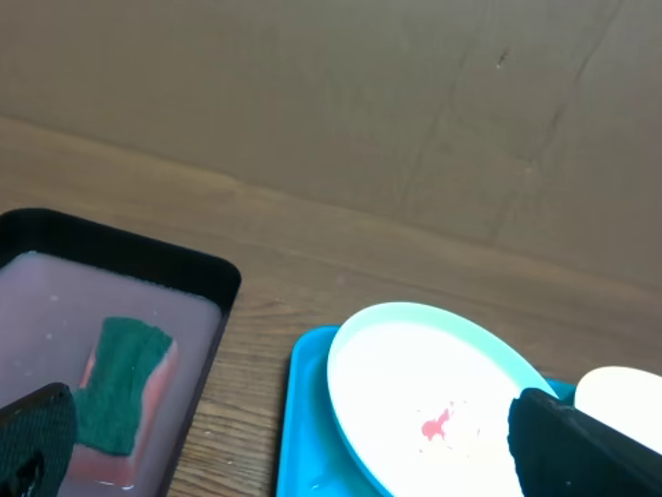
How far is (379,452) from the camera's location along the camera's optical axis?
28.4 centimetres

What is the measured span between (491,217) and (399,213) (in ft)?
0.426

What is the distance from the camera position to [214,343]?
0.321 meters

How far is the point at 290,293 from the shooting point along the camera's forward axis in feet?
1.367

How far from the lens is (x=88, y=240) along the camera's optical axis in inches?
13.45

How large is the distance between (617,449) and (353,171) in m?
0.556

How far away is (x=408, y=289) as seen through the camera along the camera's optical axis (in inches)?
19.33

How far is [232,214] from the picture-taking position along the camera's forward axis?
512mm

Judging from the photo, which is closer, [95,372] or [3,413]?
[3,413]

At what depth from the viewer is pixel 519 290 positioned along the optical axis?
0.571 m

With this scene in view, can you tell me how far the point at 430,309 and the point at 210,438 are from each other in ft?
0.683

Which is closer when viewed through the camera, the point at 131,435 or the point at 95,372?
the point at 131,435

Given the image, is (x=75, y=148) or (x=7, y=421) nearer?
(x=7, y=421)

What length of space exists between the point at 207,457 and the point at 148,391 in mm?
52

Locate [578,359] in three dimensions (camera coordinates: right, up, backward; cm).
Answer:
(25.0, -11.3, -47.5)

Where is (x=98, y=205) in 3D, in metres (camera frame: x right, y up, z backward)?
(-0.239, 0.045, -0.441)

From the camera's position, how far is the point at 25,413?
2.93 inches
